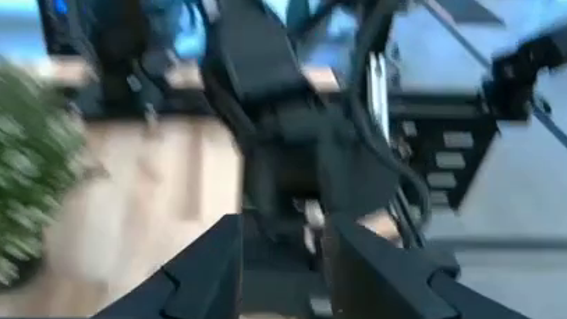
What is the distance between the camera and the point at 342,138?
282 millimetres

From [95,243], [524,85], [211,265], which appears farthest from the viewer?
[524,85]

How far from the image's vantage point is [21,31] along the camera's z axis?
2883 millimetres

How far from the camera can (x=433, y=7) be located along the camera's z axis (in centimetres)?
401.7

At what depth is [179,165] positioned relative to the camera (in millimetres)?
593

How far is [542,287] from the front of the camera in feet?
5.56

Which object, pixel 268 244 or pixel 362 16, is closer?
pixel 268 244

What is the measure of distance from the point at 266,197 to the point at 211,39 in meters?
0.13

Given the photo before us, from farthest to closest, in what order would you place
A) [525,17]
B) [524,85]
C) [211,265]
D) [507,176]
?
[525,17] > [507,176] > [524,85] > [211,265]

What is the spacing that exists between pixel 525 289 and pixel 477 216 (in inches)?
14.85

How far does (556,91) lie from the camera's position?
10.182ft

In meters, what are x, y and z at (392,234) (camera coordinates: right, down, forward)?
(0.124, 0.087, 0.535)

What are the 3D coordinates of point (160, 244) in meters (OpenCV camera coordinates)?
(-0.133, 0.092, 0.477)

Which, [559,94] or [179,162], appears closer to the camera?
[179,162]

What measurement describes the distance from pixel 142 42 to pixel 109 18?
5.4 cm

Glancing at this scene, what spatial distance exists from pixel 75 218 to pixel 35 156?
0.20m

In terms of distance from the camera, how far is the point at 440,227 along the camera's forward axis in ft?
6.24

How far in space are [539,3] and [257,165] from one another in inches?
195.44

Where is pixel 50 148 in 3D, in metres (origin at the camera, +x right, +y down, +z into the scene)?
(-0.172, -0.008, 0.320)

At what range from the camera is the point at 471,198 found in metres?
2.08

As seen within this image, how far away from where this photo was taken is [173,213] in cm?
51.7

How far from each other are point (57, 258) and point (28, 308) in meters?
0.06

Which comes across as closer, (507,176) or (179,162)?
(179,162)
